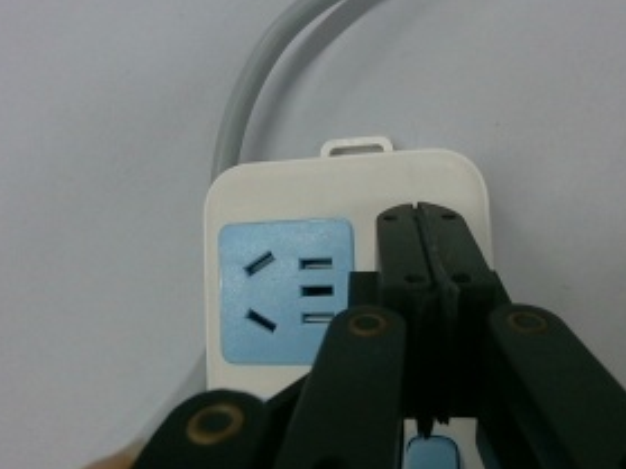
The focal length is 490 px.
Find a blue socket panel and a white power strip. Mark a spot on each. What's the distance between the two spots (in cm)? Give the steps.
Blue socket panel: at (283, 290), depth ≈ 11.8 cm
White power strip: at (272, 196), depth ≈ 12.1 cm
Offset across the image ≈ 2.3 cm
Depth offset = 12.1 − 11.8 = 0.3 cm
Straight-line distance = √(offset across the image² + depth offset²) = √(2.3² + 0.3²) = 2.3 cm
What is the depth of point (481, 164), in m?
0.141
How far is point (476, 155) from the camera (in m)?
0.142
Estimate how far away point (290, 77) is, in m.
0.155
